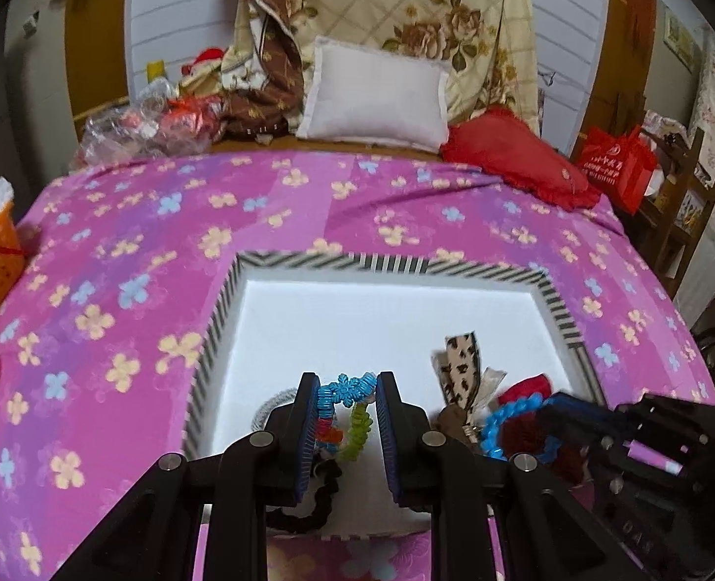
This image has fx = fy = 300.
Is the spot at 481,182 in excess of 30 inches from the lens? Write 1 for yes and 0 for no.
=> 0
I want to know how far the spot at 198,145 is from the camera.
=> It's 0.582 meters away.
